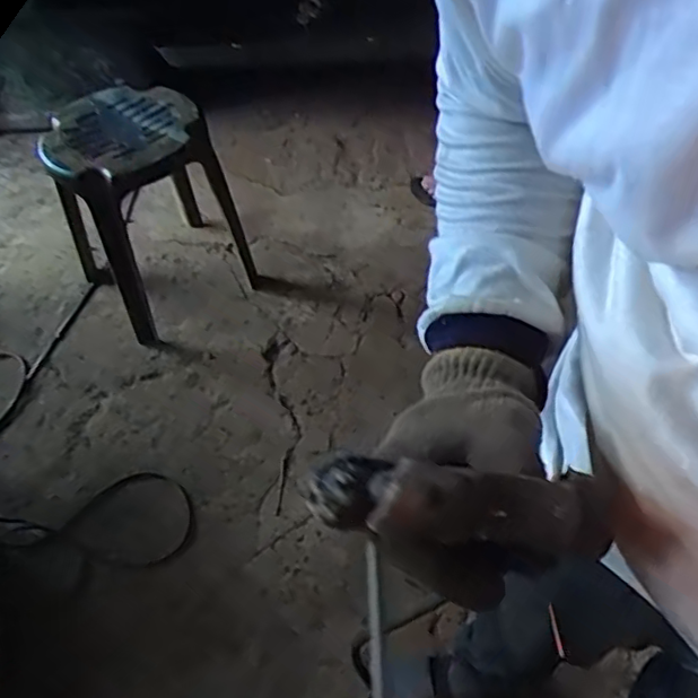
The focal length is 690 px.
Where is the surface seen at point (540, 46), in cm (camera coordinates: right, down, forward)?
(6.7, -10.6, 24.1)

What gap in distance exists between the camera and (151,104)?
4.404 feet

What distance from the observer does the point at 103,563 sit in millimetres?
1172

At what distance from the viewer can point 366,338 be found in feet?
5.094

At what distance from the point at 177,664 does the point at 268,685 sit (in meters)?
0.150

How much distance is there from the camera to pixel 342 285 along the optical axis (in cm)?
165.3

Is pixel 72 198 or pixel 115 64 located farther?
pixel 115 64

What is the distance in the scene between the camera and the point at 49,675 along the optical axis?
105.1 centimetres

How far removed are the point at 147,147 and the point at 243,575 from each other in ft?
2.685

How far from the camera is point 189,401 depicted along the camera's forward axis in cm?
145.1

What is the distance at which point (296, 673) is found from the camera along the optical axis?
1.123m

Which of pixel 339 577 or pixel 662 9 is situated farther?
pixel 339 577

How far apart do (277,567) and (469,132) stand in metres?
0.996

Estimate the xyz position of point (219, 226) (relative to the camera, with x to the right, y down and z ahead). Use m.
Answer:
(-0.329, -0.312, 1.746)

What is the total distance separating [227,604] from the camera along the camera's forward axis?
46.40 inches

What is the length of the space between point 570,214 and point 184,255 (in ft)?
4.916

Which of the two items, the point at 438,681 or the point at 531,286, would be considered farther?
the point at 438,681

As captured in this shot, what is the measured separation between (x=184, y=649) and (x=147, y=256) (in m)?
0.962

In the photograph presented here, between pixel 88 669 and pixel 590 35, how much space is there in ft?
3.762

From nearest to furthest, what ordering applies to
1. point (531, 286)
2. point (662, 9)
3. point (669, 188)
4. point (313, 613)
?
point (662, 9)
point (669, 188)
point (531, 286)
point (313, 613)

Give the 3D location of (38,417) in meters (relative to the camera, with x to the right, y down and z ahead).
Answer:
(-0.638, 0.141, 1.413)

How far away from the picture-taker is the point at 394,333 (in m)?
1.546

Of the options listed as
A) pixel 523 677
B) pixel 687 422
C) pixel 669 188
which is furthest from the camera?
pixel 523 677
